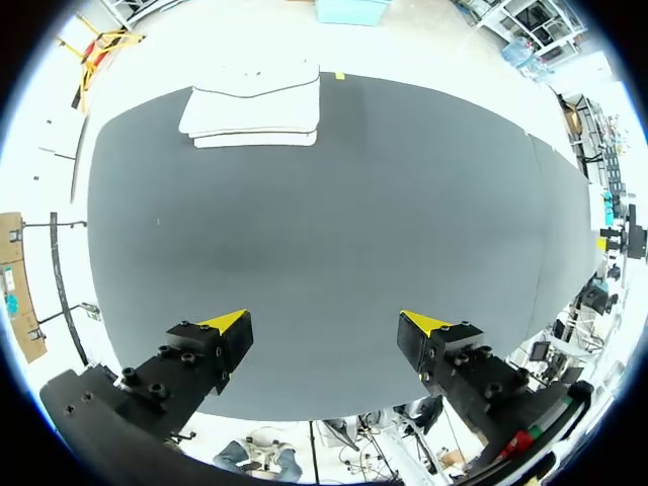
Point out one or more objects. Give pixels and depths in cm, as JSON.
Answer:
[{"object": "dark table", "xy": [334, 233], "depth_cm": 32.0}]

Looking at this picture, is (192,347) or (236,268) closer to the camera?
(192,347)

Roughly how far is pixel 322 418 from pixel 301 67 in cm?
65.0

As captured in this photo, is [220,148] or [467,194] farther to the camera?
[467,194]

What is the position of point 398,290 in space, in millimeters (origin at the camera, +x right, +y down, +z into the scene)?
(125, 82, 339)

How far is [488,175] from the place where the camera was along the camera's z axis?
0.35 m

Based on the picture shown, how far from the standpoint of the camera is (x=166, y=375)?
0.04 m

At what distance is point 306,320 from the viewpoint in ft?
1.07

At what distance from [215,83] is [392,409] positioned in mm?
1482

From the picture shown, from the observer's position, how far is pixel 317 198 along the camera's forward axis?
31.4 centimetres

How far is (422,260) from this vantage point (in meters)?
0.34

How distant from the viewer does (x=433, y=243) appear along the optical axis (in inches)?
13.37

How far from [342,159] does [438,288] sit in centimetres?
28.2

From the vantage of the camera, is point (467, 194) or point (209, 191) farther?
point (467, 194)

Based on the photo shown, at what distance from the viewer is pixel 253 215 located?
306 millimetres

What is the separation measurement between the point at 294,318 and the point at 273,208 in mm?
174

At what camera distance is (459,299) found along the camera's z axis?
0.36 meters

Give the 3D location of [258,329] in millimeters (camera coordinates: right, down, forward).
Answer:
(-107, 145, 319)
